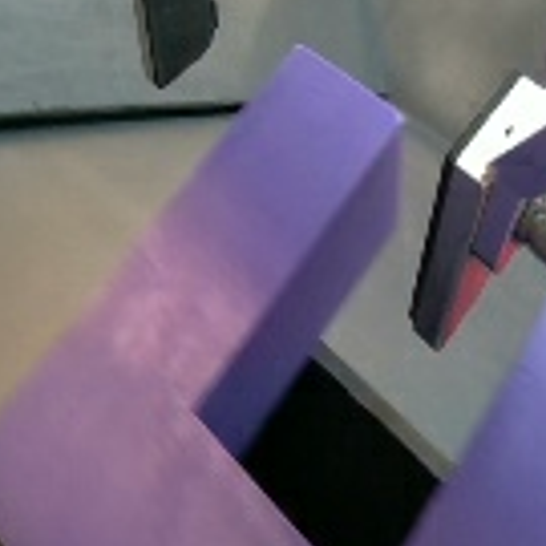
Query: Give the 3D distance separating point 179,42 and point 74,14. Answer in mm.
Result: roughly 181 mm
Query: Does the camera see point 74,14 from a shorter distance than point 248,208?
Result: no
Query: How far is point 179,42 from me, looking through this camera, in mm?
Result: roughly 163 mm
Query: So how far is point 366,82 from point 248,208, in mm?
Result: roughly 438 mm
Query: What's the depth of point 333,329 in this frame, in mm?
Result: roughly 266 mm
